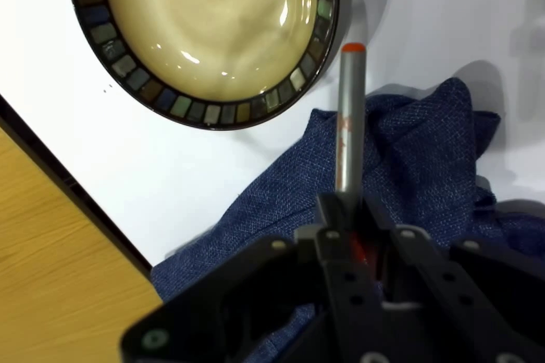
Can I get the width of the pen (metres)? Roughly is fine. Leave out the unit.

0.01

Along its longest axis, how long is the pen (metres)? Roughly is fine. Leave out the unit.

0.07

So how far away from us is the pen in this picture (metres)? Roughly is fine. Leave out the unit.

0.15

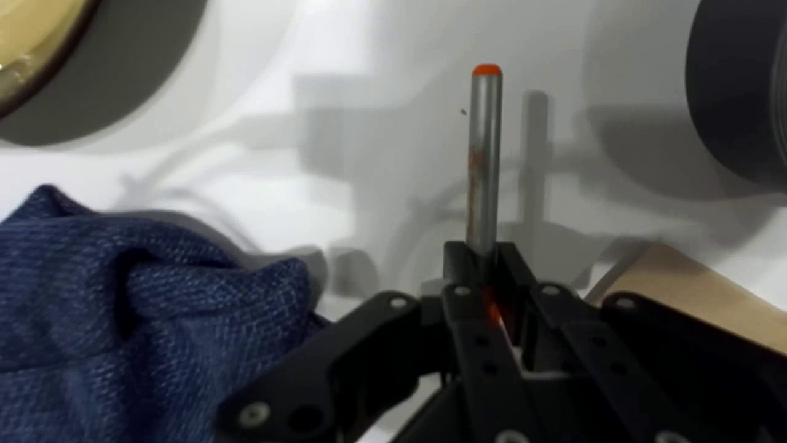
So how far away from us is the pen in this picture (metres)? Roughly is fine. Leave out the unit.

0.15

